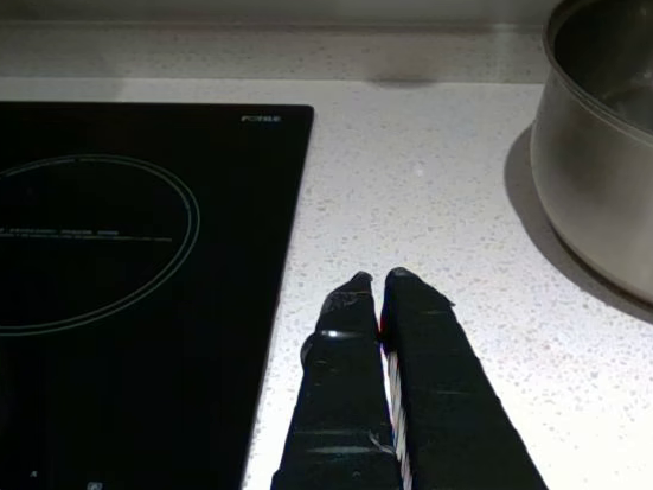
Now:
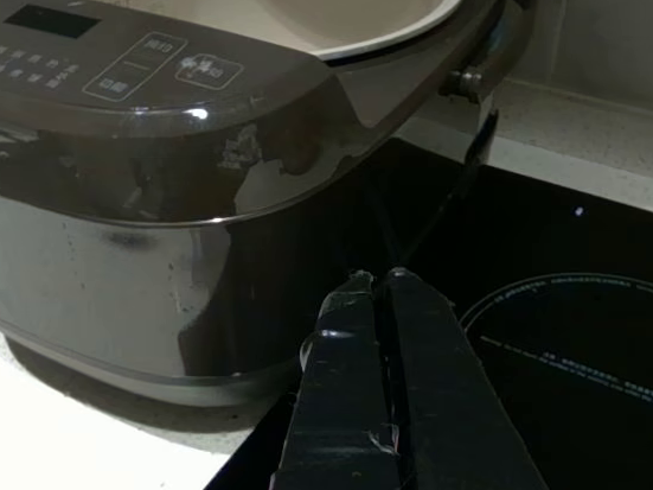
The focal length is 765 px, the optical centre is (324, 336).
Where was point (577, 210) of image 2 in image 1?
[27, 115]
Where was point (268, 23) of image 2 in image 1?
out of view
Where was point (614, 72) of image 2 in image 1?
out of view
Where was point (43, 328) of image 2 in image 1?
out of view
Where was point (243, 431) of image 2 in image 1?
out of view
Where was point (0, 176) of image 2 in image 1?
out of view
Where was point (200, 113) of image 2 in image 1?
out of view
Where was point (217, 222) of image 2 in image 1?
out of view
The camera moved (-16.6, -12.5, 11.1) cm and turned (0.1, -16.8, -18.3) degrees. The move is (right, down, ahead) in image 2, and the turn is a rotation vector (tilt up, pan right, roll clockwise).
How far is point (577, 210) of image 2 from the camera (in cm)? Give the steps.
Match in image 1: (27, 115)
Lens distortion: small
Corrected for the turn = (27, 115) rotated by (-0.1, 16.8, 18.3) degrees = (339, 85)
Parallax in x = 339 − 577 = -238 px
Pixels from centre = 339 − 324 = 15 px
Depth = (focal length × move right − pixels from centre × move ahead) ÷ parallax = (765 × (-16.6) − 15 × 11.1) ÷ (-238) = (-12699 − 166.5) ÷ (-238) = -12865.5 ÷ (-238) = 54.1 cm
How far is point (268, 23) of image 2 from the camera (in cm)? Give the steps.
Match in image 1: out of view, so can't triangulate
Depth by eye ≈ 54.7 cm
